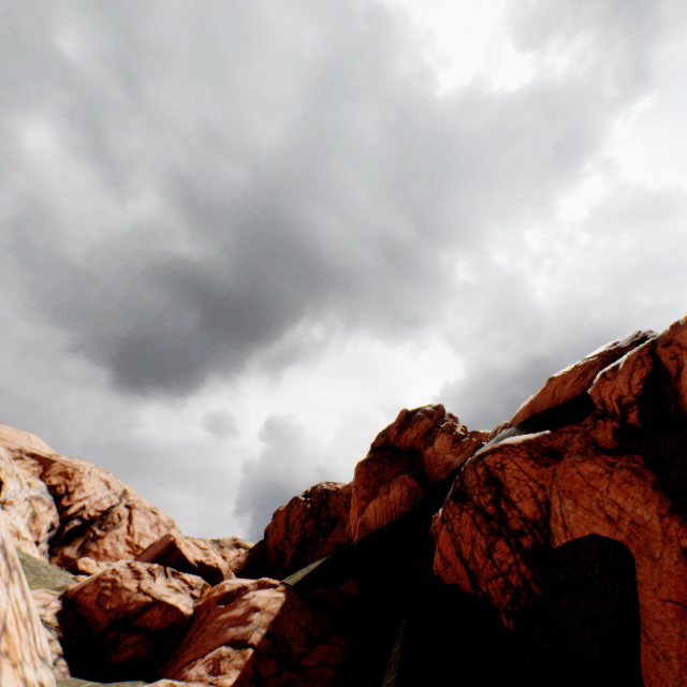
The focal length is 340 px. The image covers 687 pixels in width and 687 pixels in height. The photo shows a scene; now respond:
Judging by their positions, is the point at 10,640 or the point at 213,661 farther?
the point at 213,661

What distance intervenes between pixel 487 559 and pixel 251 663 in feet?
32.1

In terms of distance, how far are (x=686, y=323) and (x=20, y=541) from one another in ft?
204

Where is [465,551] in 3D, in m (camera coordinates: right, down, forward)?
(3.87, 6.59, 10.91)

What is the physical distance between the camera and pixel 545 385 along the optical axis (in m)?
14.2

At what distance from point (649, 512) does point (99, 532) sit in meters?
70.9

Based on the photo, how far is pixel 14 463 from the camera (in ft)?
151

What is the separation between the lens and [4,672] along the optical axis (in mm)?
3365

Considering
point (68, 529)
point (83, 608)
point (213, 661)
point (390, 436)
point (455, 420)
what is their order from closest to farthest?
point (213, 661)
point (83, 608)
point (455, 420)
point (390, 436)
point (68, 529)

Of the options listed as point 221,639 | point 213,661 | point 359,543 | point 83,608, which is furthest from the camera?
point 359,543

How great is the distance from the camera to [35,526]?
150 ft

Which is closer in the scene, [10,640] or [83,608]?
[10,640]

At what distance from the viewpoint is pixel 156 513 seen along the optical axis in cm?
6444

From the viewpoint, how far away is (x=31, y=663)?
13.6 feet

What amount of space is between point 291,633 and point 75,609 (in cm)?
1126

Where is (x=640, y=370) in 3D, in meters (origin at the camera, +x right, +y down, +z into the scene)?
(7.89, 0.73, 9.13)

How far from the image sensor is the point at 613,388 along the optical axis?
9641 mm

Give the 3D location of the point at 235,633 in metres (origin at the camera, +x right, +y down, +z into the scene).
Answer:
(-4.39, 11.81, 13.97)

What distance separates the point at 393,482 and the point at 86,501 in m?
52.8

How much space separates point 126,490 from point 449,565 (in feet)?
223

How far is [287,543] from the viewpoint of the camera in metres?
41.3

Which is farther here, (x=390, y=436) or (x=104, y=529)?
(x=104, y=529)

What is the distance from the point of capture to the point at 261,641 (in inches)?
532
